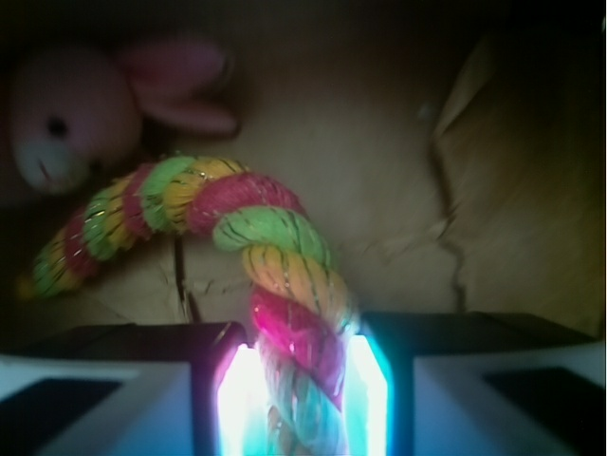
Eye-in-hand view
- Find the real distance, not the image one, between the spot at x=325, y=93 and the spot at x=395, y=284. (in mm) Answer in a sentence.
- Taking depth into account, the spot at x=325, y=93 and the spot at x=395, y=284 are 78mm apart.
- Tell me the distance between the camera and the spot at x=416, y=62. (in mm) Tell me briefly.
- The spot at x=416, y=62 is at a depth of 117mm.
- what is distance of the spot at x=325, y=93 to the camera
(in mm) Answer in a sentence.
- The range from the camera to the spot at x=325, y=93 is 120mm.
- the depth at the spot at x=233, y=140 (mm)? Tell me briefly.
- The spot at x=233, y=140 sits 120mm from the camera.
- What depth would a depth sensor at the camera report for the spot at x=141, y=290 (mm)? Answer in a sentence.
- The spot at x=141, y=290 has a depth from the camera of 117mm.
